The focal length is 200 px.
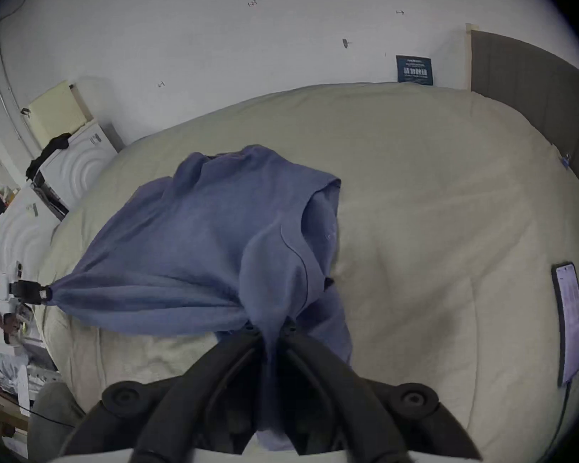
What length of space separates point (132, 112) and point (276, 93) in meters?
1.003

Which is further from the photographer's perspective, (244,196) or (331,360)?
(244,196)

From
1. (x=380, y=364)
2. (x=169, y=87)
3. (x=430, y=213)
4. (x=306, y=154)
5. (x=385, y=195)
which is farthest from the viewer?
(x=169, y=87)

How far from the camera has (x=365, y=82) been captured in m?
0.669

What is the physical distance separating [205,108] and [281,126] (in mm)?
747

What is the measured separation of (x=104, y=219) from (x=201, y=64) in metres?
0.862

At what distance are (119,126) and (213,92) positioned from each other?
0.859m

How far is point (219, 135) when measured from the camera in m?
0.513

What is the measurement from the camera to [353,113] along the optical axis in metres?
0.420

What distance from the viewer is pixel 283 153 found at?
13.83 inches

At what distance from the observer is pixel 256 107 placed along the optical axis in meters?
0.641

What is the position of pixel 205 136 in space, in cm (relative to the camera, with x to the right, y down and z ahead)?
(-26.5, -30.6, 55.8)

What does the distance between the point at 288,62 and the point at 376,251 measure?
0.919 meters

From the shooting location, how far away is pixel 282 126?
1.454ft

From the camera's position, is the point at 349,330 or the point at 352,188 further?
the point at 352,188

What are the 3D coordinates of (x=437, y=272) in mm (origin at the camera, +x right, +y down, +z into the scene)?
(147, 40, 163)

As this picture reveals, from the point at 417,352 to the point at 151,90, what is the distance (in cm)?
145.8

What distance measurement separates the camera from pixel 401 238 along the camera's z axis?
0.196 meters

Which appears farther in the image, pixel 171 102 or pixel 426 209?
pixel 171 102

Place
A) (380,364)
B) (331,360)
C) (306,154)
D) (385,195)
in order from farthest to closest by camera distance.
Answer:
(306,154), (385,195), (380,364), (331,360)

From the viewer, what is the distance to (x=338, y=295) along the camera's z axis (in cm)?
17.4

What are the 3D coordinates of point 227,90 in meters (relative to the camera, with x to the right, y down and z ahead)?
(-0.297, -0.707, 0.815)

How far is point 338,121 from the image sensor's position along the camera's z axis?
1.310 ft
